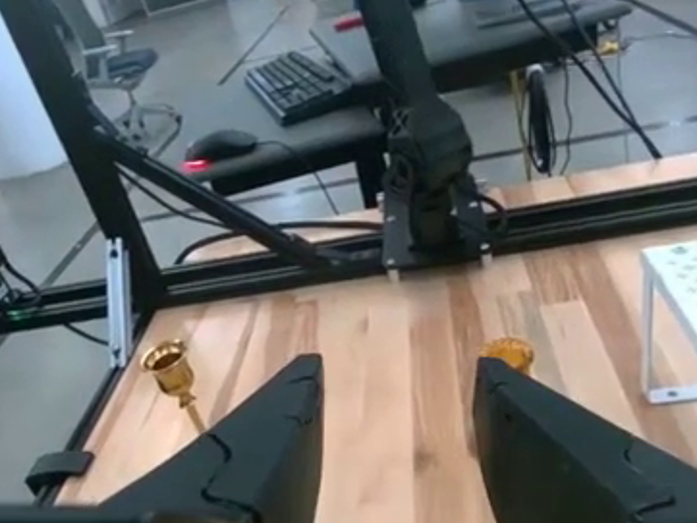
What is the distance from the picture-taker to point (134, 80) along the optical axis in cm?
413.3

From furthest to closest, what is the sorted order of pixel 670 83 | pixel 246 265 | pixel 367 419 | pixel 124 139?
pixel 670 83 > pixel 246 265 > pixel 124 139 > pixel 367 419

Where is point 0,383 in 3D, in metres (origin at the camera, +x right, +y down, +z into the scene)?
(-1.186, 0.415, 2.098)

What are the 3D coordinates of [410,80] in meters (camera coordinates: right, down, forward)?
(0.063, -0.186, 0.647)

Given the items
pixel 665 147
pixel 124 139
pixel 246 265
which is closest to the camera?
pixel 124 139

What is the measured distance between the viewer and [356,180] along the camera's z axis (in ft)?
3.509

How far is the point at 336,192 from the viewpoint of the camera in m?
1.063

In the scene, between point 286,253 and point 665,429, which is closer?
point 665,429

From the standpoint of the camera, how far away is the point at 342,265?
745 millimetres

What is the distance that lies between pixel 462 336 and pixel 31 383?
6.202 feet

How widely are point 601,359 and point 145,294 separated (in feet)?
1.731

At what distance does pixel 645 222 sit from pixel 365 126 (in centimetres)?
48.0

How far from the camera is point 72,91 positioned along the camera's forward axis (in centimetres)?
65.6

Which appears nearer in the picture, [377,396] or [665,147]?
[377,396]

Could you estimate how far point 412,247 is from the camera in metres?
0.734

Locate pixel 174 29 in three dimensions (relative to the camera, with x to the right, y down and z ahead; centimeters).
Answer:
(-139.1, -185.3, 501.1)

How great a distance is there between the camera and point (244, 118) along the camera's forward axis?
3.893 ft

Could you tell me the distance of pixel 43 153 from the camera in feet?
12.573

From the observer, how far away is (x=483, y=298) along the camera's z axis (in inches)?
25.94

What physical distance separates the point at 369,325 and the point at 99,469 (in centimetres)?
29.6

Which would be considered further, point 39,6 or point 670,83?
point 670,83

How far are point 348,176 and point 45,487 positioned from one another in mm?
681

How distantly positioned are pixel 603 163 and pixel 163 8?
401.1cm
